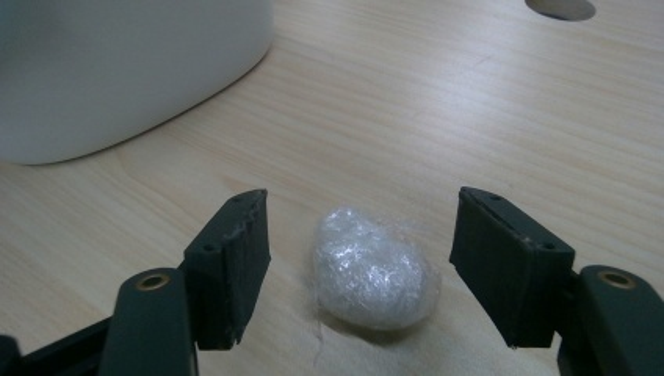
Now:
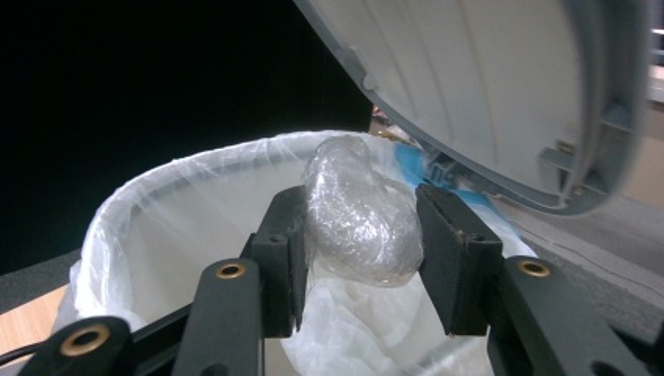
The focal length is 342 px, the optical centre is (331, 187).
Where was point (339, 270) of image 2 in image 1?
moved
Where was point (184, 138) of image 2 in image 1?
out of view
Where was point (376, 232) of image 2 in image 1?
moved
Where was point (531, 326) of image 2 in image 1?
on the gripper
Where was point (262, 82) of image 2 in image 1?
out of view
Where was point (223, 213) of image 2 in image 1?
out of view
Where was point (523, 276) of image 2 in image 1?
on the gripper
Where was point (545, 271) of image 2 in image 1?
on the gripper
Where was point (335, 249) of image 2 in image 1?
moved
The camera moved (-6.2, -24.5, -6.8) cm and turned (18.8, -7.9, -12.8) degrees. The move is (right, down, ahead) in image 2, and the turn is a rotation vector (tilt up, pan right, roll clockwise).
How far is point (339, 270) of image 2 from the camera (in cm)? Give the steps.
In image 1: it moved, so can't triangulate
Estimated depth: about 9.3 cm
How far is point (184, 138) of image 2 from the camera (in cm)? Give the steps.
In image 1: out of view, so can't triangulate
Estimated depth: about 108.0 cm
